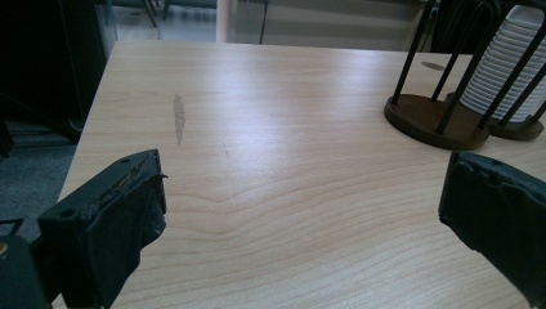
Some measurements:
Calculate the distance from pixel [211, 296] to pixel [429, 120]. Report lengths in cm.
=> about 27.6 centimetres
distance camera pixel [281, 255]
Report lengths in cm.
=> about 15.3 centimetres
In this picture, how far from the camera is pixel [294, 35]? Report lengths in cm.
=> about 157.3 centimetres
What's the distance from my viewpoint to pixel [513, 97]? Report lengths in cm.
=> about 30.5 centimetres
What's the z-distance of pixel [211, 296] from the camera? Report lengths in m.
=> about 0.130 metres
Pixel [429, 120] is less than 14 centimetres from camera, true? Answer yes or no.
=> no
